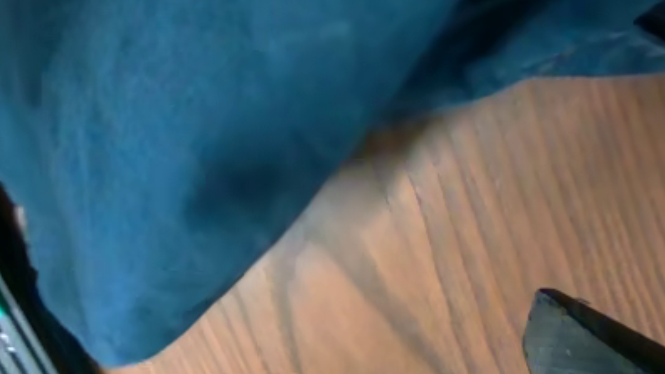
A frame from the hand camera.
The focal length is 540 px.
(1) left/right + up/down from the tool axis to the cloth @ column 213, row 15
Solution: Left by 8 mm, up by 49 mm.
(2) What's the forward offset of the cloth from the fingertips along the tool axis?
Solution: Approximately 35 mm.
